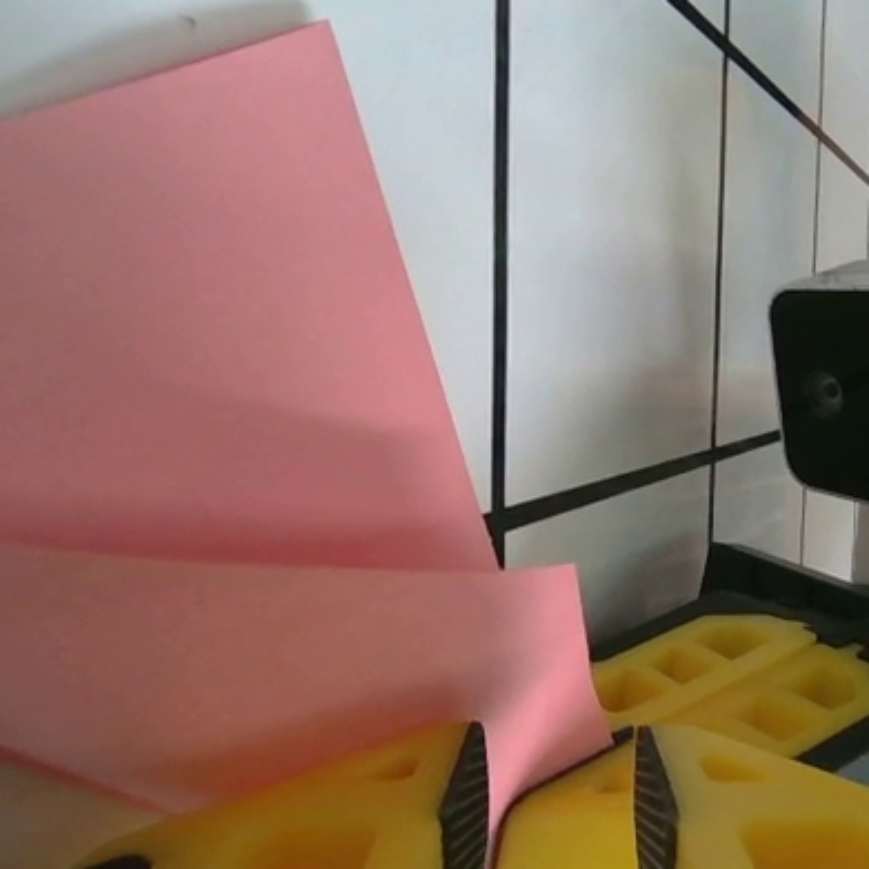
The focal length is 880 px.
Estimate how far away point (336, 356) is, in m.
0.103
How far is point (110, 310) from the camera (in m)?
0.078
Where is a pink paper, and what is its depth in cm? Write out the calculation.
Location: (136, 336)
Edge pixels: (40, 112), (173, 555)
Apparent size = √((173 - 40)² + (555 - 112)²) = 463 px
True size ≈ 4.1 cm
Distance from the camera = focal length · true size / apparent size = 880 · 4.1 / 463 = 7.8 cm
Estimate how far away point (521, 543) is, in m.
0.144
